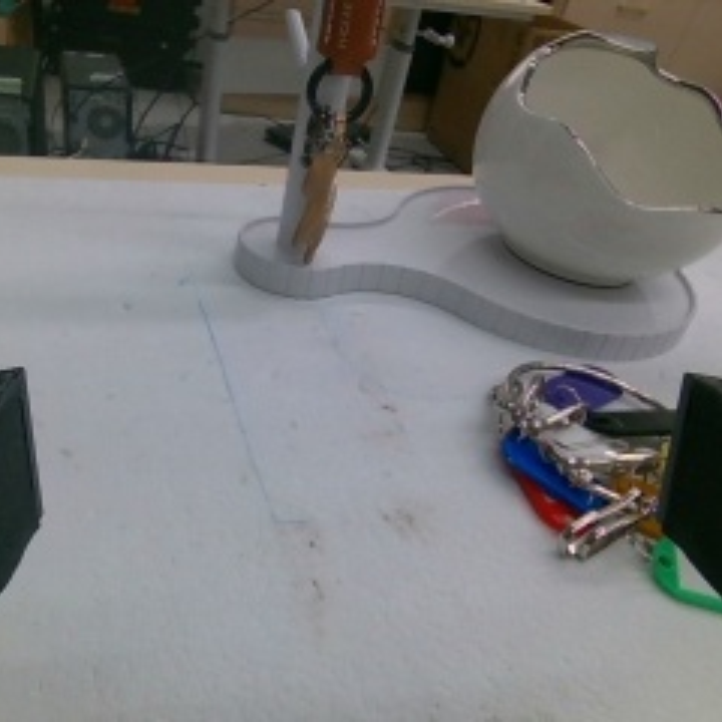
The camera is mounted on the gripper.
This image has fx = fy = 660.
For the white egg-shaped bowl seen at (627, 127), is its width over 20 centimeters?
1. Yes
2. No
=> 2. No
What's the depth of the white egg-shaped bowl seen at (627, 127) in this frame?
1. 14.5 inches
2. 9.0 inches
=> 1. 14.5 inches
